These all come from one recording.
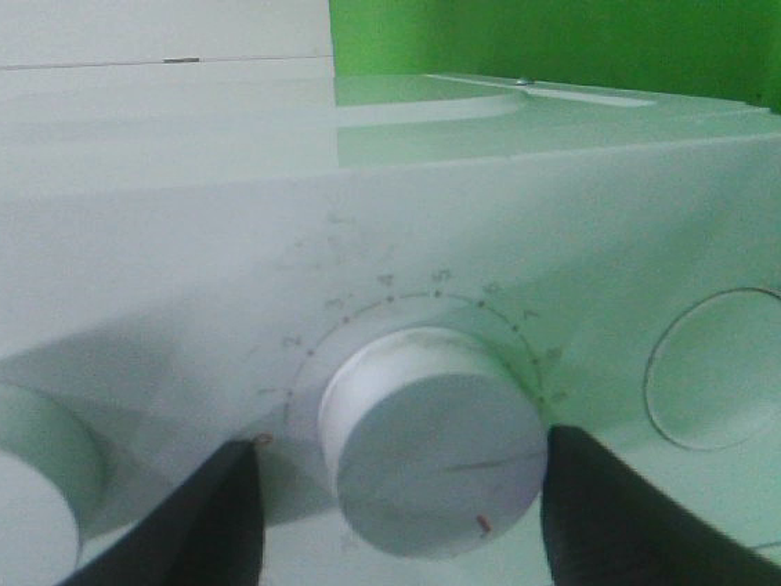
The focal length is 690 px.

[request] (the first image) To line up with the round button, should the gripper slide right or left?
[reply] Right.
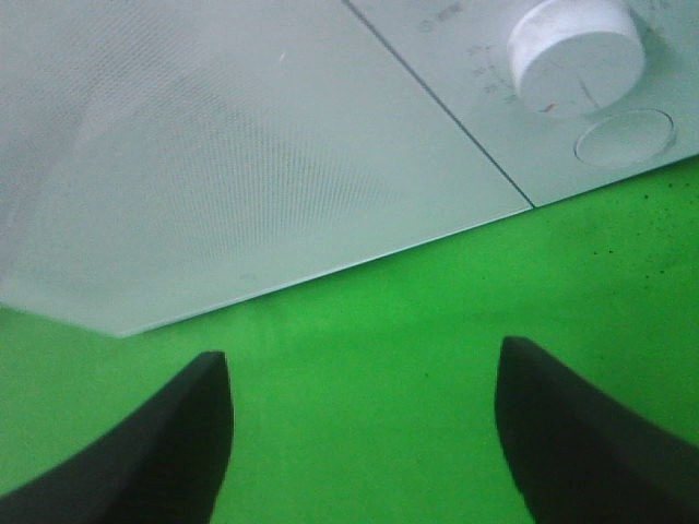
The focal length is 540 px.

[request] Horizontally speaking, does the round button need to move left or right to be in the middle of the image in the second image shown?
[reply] Left.
